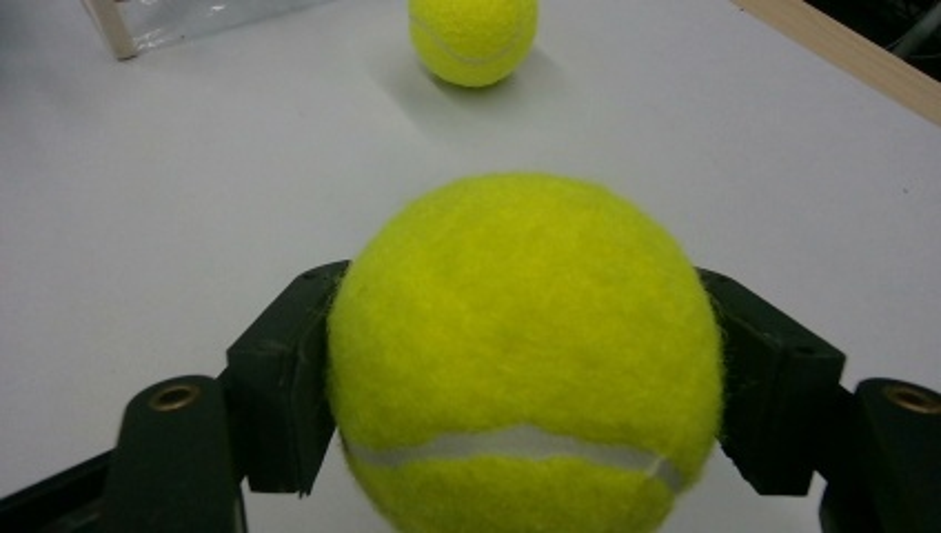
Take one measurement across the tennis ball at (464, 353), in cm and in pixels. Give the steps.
Real size ≈ 5.8 cm
Edges: (329, 353), (717, 353)
Size in the image = 717 − 329 = 388 px
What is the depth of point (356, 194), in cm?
22.3
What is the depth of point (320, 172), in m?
0.228
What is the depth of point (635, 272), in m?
0.068
